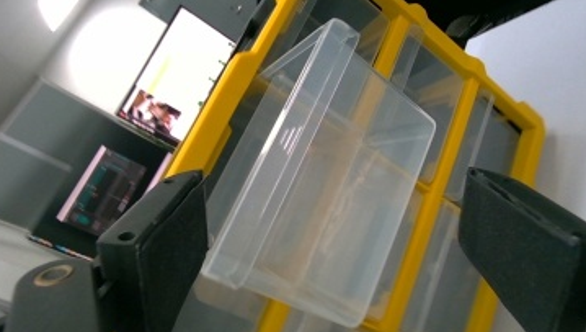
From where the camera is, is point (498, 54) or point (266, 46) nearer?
point (266, 46)

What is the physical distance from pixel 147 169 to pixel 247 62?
1.62 metres

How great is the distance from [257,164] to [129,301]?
7.8cm

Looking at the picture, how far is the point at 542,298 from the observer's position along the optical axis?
2.62 inches

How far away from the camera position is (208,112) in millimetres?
223

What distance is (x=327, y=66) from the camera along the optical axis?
0.481ft

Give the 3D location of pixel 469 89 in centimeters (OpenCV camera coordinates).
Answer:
(16.4, -7.1, 32.6)

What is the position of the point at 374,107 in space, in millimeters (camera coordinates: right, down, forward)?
(40, -29, 173)

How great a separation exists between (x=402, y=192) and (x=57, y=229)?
1.78m

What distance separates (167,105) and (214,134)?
157.8 cm

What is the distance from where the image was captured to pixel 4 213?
169.1 cm

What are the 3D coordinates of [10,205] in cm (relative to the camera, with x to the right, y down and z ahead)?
(-136.4, 18.9, 170.3)

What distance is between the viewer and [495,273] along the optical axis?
0.266ft

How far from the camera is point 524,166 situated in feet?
1.13

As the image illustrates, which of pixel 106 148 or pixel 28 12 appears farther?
pixel 28 12

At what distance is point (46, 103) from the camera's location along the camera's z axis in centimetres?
182.2

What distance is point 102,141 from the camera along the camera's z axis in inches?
73.20

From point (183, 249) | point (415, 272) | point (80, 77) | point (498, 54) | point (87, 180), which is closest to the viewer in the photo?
point (183, 249)

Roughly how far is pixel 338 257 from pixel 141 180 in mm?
1670

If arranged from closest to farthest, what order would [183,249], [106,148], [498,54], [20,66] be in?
[183,249] < [498,54] < [106,148] < [20,66]

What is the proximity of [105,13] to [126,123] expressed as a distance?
243.6 cm

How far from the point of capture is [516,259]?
74 millimetres

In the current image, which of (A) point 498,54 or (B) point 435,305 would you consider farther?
(A) point 498,54
